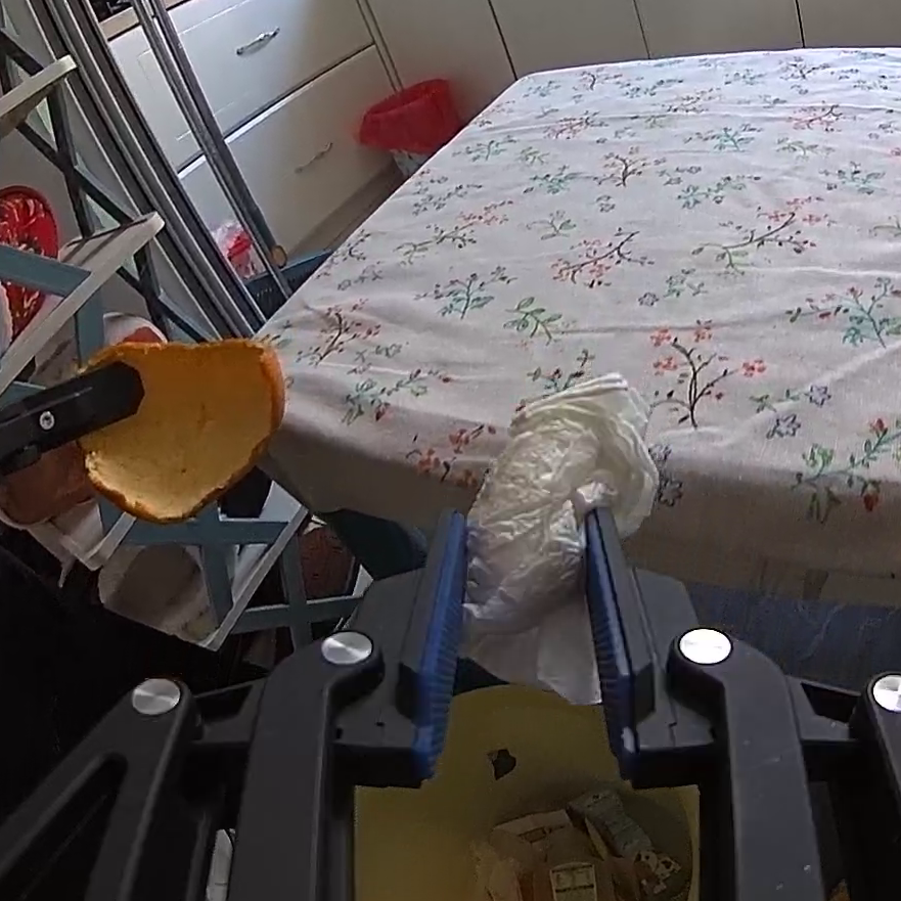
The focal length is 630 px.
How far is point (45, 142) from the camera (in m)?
0.440
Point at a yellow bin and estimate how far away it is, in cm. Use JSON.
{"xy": [413, 867], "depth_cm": 33.2}
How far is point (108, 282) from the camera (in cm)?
54.5
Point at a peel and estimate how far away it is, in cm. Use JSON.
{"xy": [188, 428], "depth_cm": 17.4}
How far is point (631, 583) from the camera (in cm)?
9.4
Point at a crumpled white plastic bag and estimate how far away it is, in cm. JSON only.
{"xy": [567, 468], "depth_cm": 12.2}
